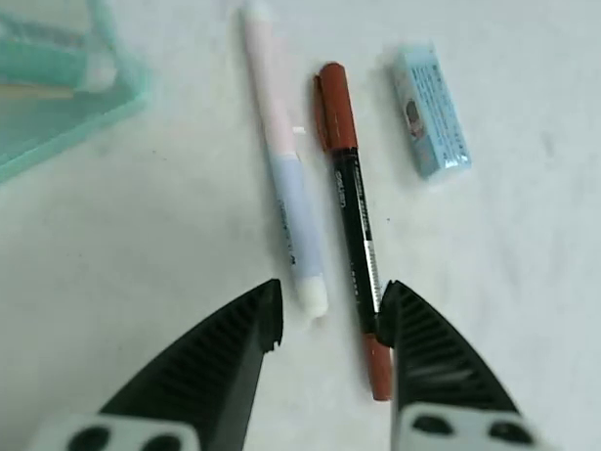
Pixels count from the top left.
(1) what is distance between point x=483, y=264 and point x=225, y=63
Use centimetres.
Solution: 15.0 centimeters
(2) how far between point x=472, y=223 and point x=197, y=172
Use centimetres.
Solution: 12.7 centimeters
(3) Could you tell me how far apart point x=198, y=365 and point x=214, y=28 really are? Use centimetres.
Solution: 16.5 centimeters
